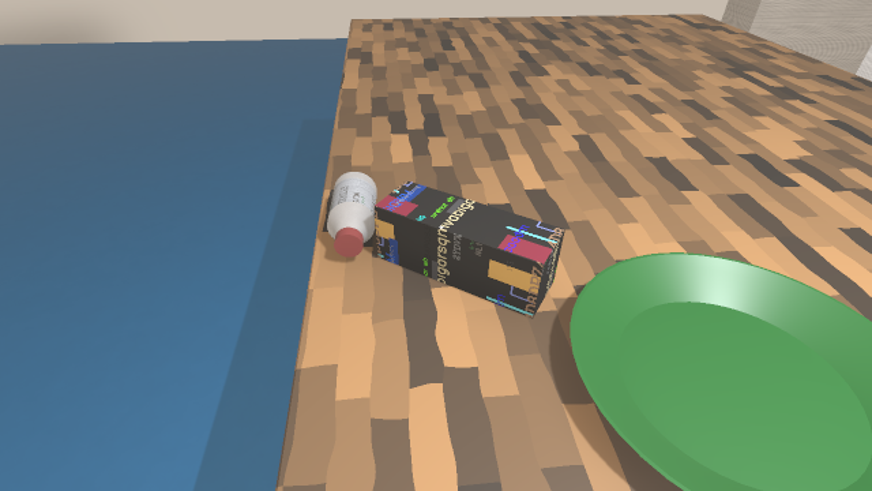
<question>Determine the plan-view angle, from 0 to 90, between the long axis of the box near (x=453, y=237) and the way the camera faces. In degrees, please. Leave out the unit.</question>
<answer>60</answer>
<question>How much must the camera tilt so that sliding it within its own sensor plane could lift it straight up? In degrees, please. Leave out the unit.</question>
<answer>38</answer>
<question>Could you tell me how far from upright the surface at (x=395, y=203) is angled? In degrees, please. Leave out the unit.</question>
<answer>89</answer>
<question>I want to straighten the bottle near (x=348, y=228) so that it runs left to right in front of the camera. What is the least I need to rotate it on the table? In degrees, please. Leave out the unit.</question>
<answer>86</answer>
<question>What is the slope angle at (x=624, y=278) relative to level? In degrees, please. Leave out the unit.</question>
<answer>32</answer>
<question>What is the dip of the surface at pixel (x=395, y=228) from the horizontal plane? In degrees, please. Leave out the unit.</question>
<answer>90</answer>
